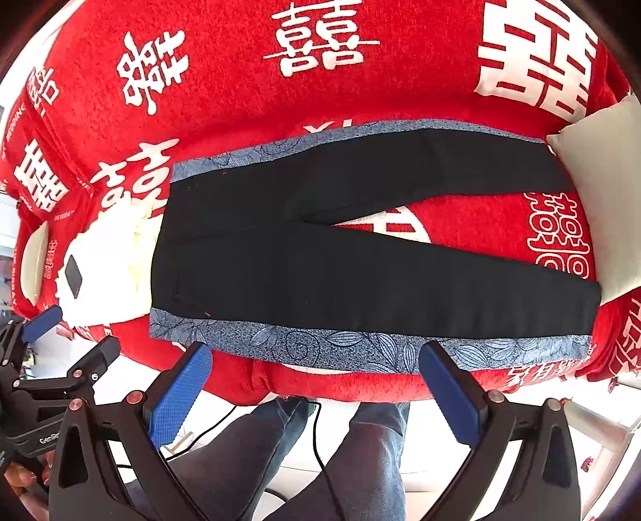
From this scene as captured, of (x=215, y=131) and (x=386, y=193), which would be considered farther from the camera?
(x=215, y=131)

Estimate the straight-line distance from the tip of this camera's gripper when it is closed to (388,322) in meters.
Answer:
0.204

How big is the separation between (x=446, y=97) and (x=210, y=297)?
556 millimetres

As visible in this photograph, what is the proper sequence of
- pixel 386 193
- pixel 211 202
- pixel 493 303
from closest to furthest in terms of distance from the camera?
1. pixel 493 303
2. pixel 386 193
3. pixel 211 202

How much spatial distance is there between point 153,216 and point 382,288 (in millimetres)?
485

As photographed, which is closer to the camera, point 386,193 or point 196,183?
point 386,193

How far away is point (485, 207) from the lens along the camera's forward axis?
0.309 metres

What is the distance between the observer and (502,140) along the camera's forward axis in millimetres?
319

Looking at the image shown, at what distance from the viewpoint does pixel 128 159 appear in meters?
0.486

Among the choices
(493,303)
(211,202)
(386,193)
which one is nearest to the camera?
(493,303)

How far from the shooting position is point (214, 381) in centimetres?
39.5

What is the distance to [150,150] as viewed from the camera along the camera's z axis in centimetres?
48.1

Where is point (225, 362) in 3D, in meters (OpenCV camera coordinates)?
(-0.152, 0.152, 0.380)

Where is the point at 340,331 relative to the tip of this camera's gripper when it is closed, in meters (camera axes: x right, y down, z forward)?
(0.033, 0.041, 0.192)

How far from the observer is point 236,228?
382 millimetres

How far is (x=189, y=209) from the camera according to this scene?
41.3cm

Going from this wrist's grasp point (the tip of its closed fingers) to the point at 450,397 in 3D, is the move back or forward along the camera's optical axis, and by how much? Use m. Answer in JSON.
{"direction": "back", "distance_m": 0.052}

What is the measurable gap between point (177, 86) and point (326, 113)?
316 mm

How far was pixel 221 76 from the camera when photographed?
1.070 ft

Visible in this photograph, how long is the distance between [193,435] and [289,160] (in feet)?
3.945

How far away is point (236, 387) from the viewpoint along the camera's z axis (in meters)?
0.391

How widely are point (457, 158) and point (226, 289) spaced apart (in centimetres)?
43.3

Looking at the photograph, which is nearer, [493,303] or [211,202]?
[493,303]

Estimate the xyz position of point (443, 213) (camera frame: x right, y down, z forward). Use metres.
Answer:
(0.191, -0.088, 0.322)

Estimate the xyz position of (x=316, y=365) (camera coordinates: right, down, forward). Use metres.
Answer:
(0.002, 0.130, 0.330)

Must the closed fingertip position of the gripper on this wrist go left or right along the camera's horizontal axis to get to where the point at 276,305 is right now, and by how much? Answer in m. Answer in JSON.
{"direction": "left", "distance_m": 0.056}

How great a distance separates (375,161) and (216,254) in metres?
0.300
